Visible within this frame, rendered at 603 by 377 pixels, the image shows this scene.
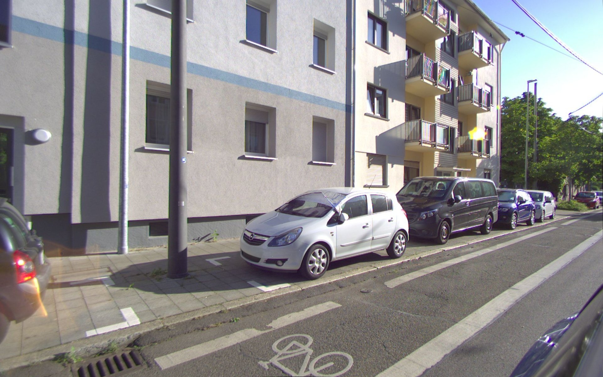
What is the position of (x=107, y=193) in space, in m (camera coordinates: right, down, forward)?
(-3.92, 0.16, 6.44)

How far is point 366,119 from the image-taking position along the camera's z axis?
12.2 meters

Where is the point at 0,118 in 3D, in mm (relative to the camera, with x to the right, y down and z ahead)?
(-5306, -1148, 5571)

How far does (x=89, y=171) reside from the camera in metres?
6.23

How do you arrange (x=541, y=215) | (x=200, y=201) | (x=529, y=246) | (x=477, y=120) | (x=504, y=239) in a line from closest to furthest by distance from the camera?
(x=200, y=201) < (x=529, y=246) < (x=504, y=239) < (x=541, y=215) < (x=477, y=120)

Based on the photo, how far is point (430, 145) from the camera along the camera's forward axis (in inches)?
567

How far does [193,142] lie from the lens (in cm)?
759

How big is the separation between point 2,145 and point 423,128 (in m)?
13.5

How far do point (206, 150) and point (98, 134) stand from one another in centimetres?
232

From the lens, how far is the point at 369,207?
20.6 ft

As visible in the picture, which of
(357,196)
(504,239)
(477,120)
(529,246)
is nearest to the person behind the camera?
(357,196)

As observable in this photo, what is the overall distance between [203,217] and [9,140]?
3964 millimetres

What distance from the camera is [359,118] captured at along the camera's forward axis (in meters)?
12.0

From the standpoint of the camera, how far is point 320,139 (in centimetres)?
1089

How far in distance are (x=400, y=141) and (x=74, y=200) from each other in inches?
472

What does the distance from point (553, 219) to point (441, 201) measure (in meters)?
11.5

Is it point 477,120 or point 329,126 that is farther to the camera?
point 477,120

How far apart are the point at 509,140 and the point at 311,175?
84.0 feet

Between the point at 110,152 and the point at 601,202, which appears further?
the point at 601,202

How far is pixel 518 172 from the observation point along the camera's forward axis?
87.3ft

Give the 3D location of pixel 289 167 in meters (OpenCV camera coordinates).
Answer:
(-0.24, -0.50, 9.57)

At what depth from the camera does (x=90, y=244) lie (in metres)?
6.35

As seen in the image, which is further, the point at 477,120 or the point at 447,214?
the point at 477,120
